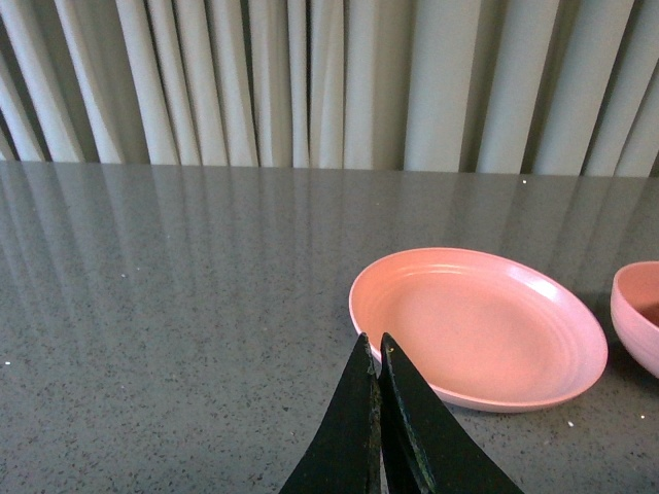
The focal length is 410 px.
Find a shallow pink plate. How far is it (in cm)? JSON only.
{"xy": [497, 337], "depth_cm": 33.9}
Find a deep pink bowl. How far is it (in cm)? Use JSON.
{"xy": [634, 292], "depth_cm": 34.6}
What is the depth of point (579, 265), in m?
0.457
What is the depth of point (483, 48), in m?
0.642
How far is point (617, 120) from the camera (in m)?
0.665
